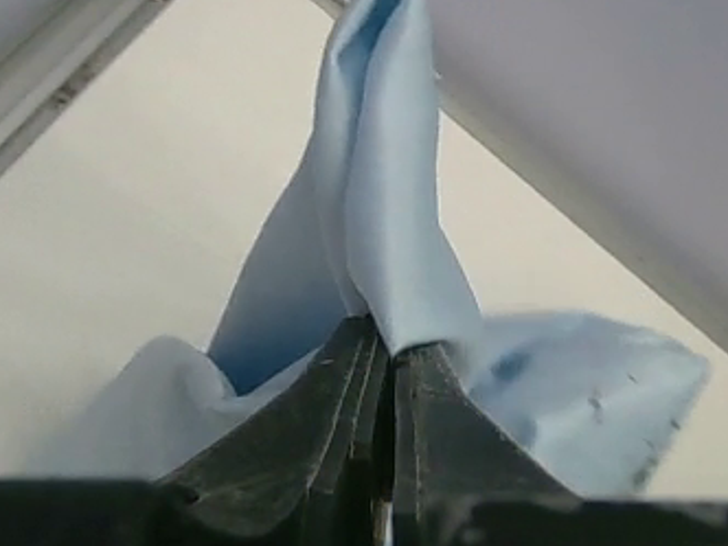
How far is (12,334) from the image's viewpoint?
17.22 inches

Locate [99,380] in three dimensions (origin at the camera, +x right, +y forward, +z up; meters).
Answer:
(-0.134, 0.449, -0.054)

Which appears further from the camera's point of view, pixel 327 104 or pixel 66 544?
pixel 327 104

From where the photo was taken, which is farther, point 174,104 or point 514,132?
point 514,132

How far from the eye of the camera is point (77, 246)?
0.464m

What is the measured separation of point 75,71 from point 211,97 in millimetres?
77

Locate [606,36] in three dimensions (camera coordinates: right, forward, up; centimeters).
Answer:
(15.0, 52.4, 14.7)

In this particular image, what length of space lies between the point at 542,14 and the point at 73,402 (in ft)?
1.160

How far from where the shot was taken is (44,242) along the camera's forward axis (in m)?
0.458

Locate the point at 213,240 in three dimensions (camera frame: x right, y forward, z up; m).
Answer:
(-0.085, 0.499, 0.019)

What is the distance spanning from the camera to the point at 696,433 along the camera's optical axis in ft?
2.038

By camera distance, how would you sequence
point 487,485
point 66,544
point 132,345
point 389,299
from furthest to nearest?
1. point 132,345
2. point 389,299
3. point 487,485
4. point 66,544

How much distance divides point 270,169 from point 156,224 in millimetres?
80

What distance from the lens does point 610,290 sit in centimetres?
62.5

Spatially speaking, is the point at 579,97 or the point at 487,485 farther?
the point at 579,97

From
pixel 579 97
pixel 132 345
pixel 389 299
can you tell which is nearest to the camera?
pixel 389 299

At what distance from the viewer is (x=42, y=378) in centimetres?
43.8

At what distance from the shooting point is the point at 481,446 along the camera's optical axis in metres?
0.090

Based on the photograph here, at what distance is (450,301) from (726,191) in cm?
50.6

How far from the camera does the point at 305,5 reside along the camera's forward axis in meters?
0.572

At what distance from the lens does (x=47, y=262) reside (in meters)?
0.455

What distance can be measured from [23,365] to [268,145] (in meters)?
0.190

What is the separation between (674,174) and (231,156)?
0.303m
